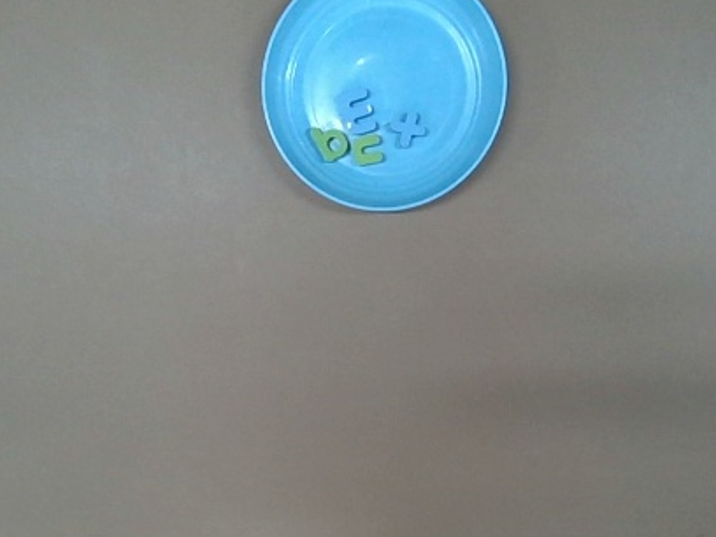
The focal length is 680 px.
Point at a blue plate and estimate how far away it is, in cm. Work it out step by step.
Pixel: (386, 58)
Endpoints: (262, 83), (506, 83)
Apparent size = 506 - 262 = 244 px
True size ≈ 19.9 cm
Distance from the camera = focal length · true size / apparent size = 680 · 19.9 / 244 = 55.5 cm
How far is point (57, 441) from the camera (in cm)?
64.8
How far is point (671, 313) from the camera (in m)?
0.601
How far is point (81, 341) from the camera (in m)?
0.628
